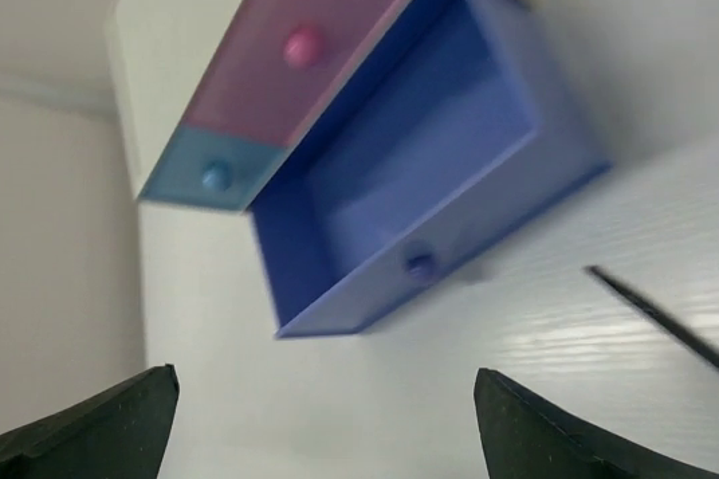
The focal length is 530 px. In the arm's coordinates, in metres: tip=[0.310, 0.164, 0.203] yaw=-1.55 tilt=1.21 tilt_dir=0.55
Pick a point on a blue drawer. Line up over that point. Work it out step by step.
Blue drawer: at (207, 169)
Spot straight below the gripper: (633, 369)
Gap right in the picture ≈ -0.200 m
Gap up in the picture ≈ 0.128 m
Picture right, in the arm's axes = (cos(yaw), sin(yaw)) = (cos(-1.55), sin(-1.55)) = (0.021, -1.000)
Picture up, in the arm's axes = (-sin(yaw), cos(yaw)) = (1.000, 0.021)
Move = gap right * picture right + gap up * picture up = -0.200 * (0.021, -1.000) + 0.128 * (1.000, 0.021) = (0.124, 0.203) m
New position = tip + move = (0.310, 0.164) + (0.124, 0.203) = (0.434, 0.367) m
Distance to move = sqrt(0.124^2 + 0.203^2) = 0.238 m
Lined up to begin with (within 0.02 m)? 0.238 >= 0.02, so no
